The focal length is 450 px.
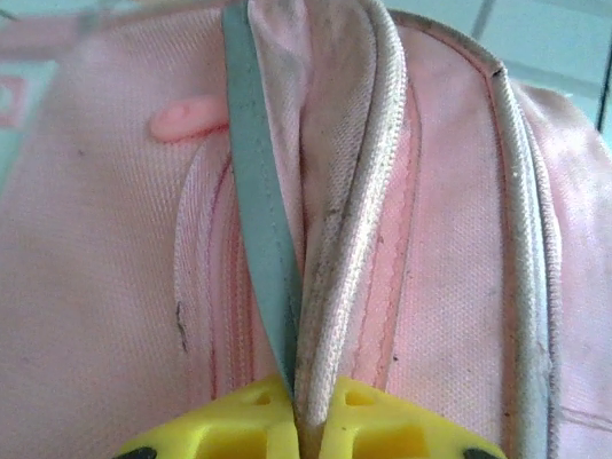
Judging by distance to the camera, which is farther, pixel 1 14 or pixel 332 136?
pixel 1 14

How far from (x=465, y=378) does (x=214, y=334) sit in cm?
6.9

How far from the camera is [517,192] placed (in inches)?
4.81

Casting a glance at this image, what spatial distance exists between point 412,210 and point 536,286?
0.037 metres

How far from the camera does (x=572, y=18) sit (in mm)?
375

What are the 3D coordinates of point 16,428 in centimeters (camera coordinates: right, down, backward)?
(-9.4, 6.5, -14.2)

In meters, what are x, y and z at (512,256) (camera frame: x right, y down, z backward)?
(0.052, 0.007, -0.116)

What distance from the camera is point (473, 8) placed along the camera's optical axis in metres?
0.381

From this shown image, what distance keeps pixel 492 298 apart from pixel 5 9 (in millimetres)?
457

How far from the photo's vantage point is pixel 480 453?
0.064 m

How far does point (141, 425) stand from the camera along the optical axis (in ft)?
0.440

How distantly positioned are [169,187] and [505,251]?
107 mm

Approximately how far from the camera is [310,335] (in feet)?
0.263

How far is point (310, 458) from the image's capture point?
0.074m

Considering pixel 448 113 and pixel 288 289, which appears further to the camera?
pixel 448 113

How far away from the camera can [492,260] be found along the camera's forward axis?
117 mm

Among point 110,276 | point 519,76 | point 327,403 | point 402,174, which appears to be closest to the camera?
point 327,403

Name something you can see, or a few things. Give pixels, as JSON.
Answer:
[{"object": "student bag", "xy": [75, 258]}]
